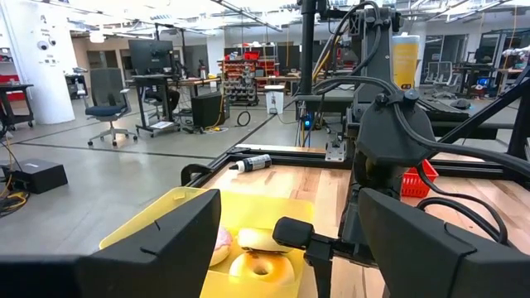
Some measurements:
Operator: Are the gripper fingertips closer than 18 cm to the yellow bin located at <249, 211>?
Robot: no
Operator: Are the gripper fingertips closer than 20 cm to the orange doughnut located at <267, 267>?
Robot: no
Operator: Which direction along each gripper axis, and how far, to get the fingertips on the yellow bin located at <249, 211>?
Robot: 4.2 cm to the left, 20.2 cm down, 30.7 cm forward
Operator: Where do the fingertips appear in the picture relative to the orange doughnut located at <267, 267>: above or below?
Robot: above
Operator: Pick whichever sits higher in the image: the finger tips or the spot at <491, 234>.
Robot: the finger tips
